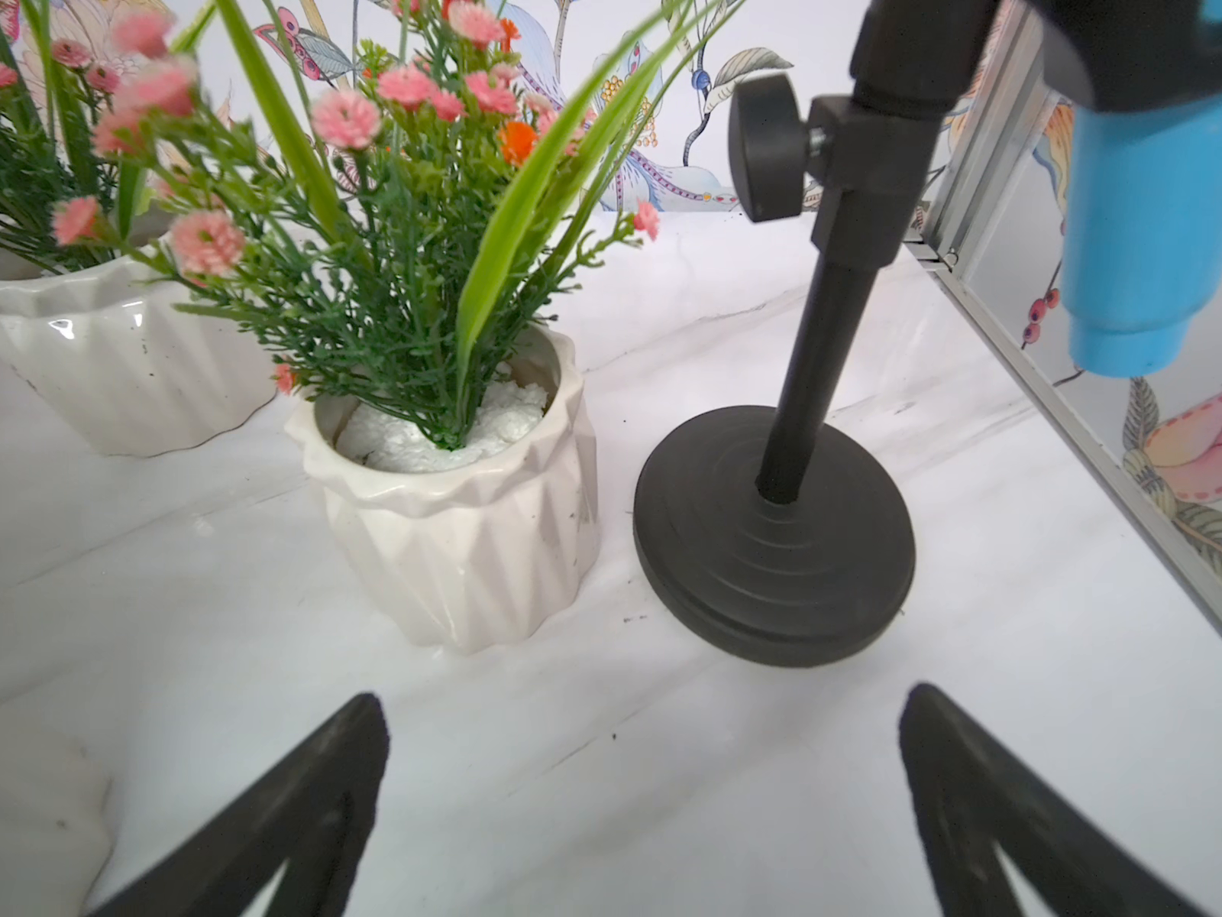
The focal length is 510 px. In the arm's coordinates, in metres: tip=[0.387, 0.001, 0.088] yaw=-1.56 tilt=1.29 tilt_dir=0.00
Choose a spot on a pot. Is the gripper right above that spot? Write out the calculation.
Pot: pixel (471, 545)
Spot straight below the gripper: (632, 838)
Offset right in the image ≈ -0.046 m
Offset up in the image ≈ 0.053 m
Image right, in the arm's axes = (cos(yaw), sin(yaw)) = (cos(-1.56), sin(-1.56)) = (0.011, -1.000)
Image up, in the arm's axes = (-sin(yaw), cos(yaw)) = (1.000, 0.011)
Move = offset right × image right + offset up × image up = -0.046 × (0.011, -1.000) + 0.053 × (1.000, 0.011) = (0.052, 0.047) m
New position = tip + move = (0.387, 0.001) + (0.052, 0.047) = (0.439, 0.048) m
Distance to move = √(0.052² + 0.047²) = 0.070 m
Lined up (within 0.02 m)? 0.070 ≥ 0.02, so no
